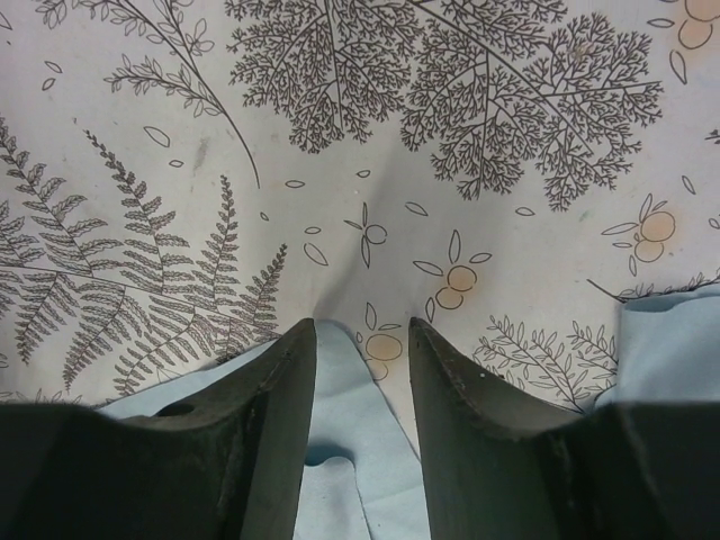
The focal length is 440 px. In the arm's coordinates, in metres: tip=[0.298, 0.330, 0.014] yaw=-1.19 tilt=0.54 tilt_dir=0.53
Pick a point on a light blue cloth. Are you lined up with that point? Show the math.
Light blue cloth: at (361, 460)
Spot straight below the gripper: (360, 326)
Offset right in the picture ≈ -0.001 m
Offset up in the picture ≈ -0.061 m
Picture right, in the arm's axes = (cos(yaw), sin(yaw)) = (cos(-1.19), sin(-1.19)) = (0.372, -0.928)
Picture up, in the arm's axes = (-sin(yaw), cos(yaw)) = (0.928, 0.372)
Move = offset right × picture right + offset up × picture up = -0.001 × (0.372, -0.928) + (-0.061) × (0.928, 0.372) = (-0.057, -0.022) m
New position = tip + move = (0.298, 0.330) + (-0.057, -0.022) = (0.241, 0.308) m
Distance to move = √((-0.057)² + (-0.022)²) = 0.061 m
Lined up (within 0.02 m)? 0.061 ≥ 0.02, so no
